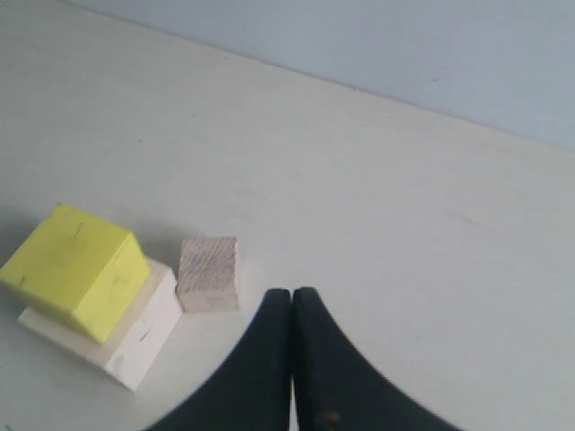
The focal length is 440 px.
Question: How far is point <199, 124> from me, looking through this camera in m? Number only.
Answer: 0.554

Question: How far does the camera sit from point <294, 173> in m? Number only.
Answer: 0.510

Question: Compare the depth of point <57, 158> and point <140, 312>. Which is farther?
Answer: point <57, 158>

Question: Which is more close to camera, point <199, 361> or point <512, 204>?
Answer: point <199, 361>

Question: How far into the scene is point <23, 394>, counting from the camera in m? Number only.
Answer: 0.375

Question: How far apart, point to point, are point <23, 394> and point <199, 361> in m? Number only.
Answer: 0.147

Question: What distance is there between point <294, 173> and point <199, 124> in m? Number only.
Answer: 0.142

